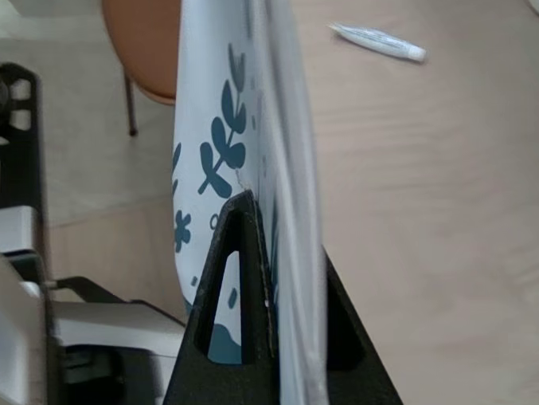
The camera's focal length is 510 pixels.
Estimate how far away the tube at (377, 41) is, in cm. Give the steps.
Real size ≈ 8.0 cm
Edge pixels: (329, 26), (425, 56)
Size in pixels = √((425 − 329)² + (56 − 26)²) = 101 px
Depth = focal length × real size ÷ size in pixels = 510 × 8.0 ÷ 101 = 40.4 cm
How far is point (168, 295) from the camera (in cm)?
123.3
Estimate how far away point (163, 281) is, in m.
1.254
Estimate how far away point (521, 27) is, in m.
0.420
